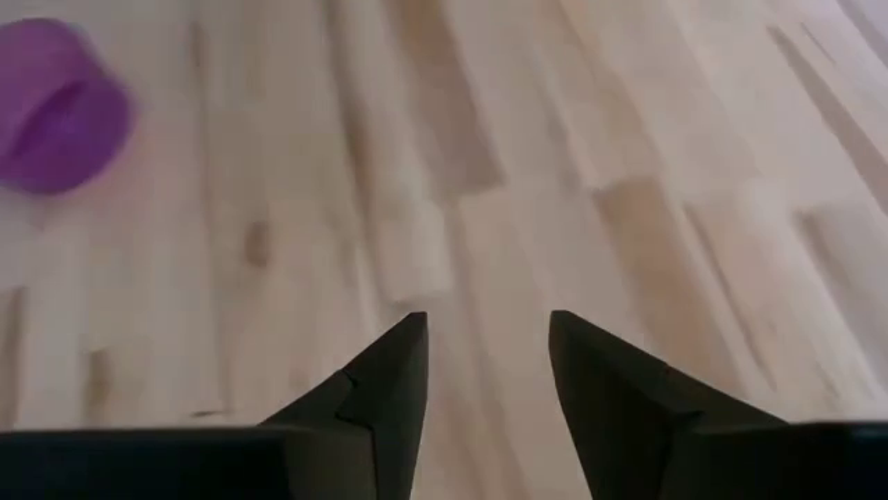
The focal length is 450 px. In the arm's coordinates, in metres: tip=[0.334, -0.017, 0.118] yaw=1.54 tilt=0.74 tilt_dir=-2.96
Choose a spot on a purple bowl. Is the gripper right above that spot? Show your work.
Purple bowl: pixel (45, 64)
Going straight down, the gripper lands at: (520, 377)
Gap right in the image ≈ -0.331 m
Gap up in the image ≈ 0.219 m
Image right, in the arm's axes = (cos(yaw), sin(yaw)) = (cos(1.54), sin(1.54)) = (0.031, 1.000)
Image up, in the arm's axes = (-sin(yaw), cos(yaw)) = (-1.000, 0.031)
Move = gap right * image right + gap up * image up = -0.331 * (0.031, 1.000) + 0.219 * (-1.000, 0.031) = (-0.229, -0.324) m
New position = tip + move = (0.334, -0.017) + (-0.229, -0.324) = (0.105, -0.341) m
Length of the move = sqrt((-0.229)^2 + (-0.324)^2) = 0.397 m
Lined up (within 0.02 m)? 0.397 >= 0.02, so no
